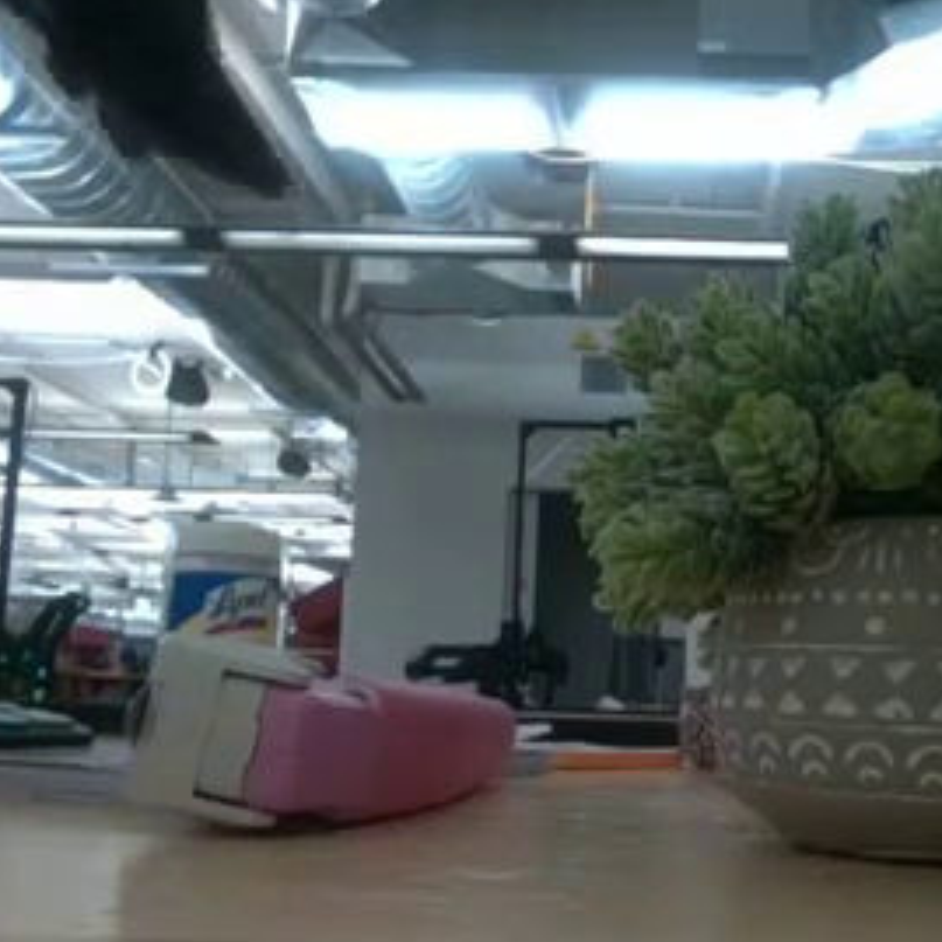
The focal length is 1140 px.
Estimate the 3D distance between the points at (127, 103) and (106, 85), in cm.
0.9
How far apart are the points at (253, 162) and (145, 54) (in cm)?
5.4
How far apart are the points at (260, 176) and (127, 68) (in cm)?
6.0
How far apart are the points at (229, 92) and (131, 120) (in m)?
0.047
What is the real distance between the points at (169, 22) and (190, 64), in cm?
2.0
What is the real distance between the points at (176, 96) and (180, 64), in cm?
1.3
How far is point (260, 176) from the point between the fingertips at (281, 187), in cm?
1.0
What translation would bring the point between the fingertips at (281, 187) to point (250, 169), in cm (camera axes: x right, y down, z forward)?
-1.0, -0.3, -1.1
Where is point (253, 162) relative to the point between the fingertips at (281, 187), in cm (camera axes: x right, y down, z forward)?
-0.8, -0.6, -1.1
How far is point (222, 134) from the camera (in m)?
0.465
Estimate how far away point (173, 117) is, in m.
0.455
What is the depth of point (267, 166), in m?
0.475
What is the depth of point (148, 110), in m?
0.451
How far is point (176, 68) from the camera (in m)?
0.458
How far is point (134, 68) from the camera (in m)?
0.447
